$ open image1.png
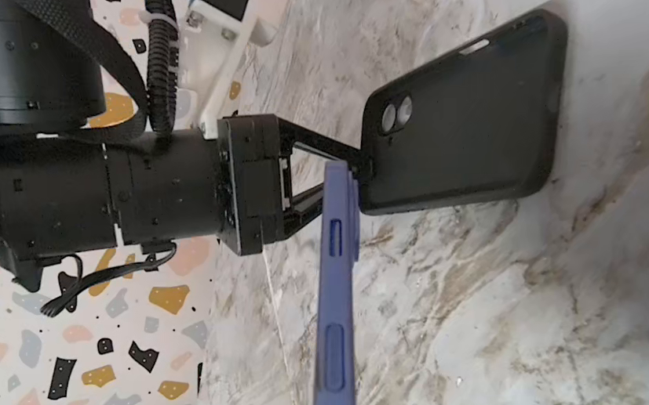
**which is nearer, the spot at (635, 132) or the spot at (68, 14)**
The spot at (635, 132).

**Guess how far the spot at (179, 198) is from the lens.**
27.4 centimetres.

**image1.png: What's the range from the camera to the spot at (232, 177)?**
27.3 centimetres.

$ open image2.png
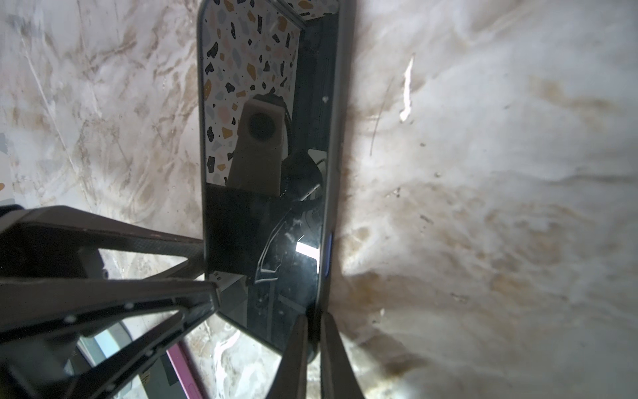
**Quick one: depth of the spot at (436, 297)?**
7.8 centimetres.

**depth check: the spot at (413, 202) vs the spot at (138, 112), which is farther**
The spot at (138, 112).

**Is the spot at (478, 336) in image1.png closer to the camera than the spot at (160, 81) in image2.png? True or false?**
False.

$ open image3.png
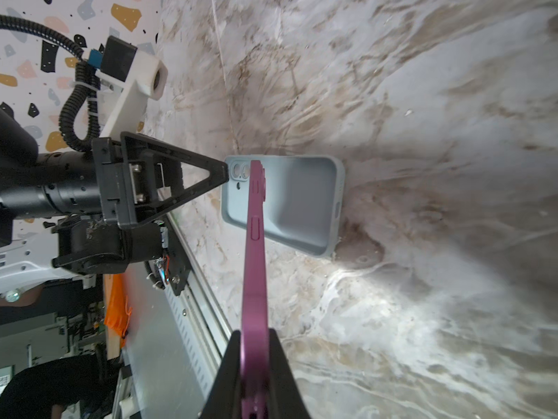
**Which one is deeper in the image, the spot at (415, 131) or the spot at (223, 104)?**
The spot at (223, 104).

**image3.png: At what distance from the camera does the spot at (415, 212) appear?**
15.0 centimetres.

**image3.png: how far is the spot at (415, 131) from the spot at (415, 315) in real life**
10.3 centimetres.

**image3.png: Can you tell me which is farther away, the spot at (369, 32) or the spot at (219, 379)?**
The spot at (369, 32).

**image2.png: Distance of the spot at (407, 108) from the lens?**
7.6 centimetres.

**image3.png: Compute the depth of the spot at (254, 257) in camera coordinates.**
8.8 centimetres.

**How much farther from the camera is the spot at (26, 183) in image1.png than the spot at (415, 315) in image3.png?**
9.8 centimetres.

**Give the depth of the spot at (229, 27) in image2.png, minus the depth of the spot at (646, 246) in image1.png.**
-7.2 centimetres.

